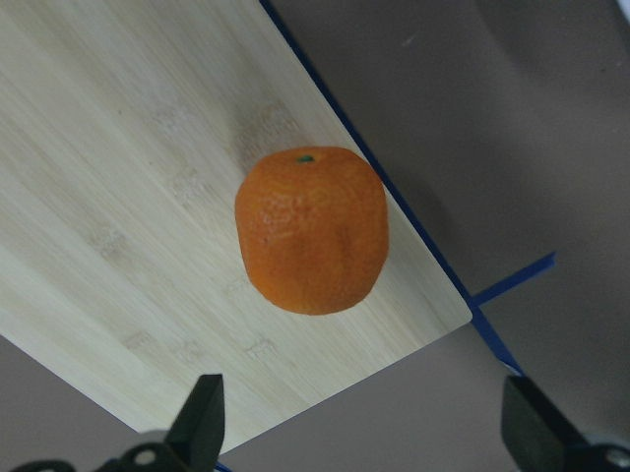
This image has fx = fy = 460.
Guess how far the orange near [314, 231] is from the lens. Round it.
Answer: 7 in
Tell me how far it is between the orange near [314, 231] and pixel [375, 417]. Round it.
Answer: 8 in
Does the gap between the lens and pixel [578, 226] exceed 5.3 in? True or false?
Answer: True
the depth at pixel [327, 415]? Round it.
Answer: 13 in
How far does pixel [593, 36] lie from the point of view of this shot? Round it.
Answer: 9 in
